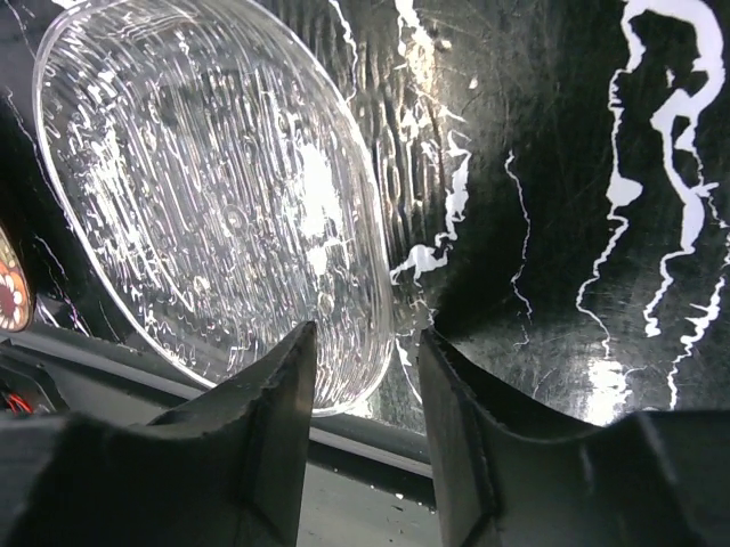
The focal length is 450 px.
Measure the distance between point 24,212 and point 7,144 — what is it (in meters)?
0.041

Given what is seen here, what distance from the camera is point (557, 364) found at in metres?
0.133

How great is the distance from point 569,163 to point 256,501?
98 millimetres

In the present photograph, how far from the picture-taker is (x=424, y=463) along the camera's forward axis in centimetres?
19.2

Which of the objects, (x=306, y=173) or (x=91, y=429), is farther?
(x=306, y=173)

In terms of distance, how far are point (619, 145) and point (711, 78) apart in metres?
0.019

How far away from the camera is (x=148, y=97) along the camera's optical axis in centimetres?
15.8

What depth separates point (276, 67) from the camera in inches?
5.09

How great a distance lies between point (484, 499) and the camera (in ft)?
0.204

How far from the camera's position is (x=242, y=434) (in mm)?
67

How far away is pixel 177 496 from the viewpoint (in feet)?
0.166

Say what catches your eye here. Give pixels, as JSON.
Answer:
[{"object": "clear glass bowl", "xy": [217, 206]}]

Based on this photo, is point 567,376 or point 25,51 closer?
point 567,376

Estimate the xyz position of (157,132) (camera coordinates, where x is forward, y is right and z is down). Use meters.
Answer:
(0.164, -0.078, -0.054)

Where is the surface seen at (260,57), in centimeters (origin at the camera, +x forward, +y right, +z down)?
(13.0, -3.2, -6.5)

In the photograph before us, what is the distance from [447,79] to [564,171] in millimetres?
36

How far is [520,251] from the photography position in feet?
0.399

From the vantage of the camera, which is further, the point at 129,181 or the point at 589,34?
the point at 129,181
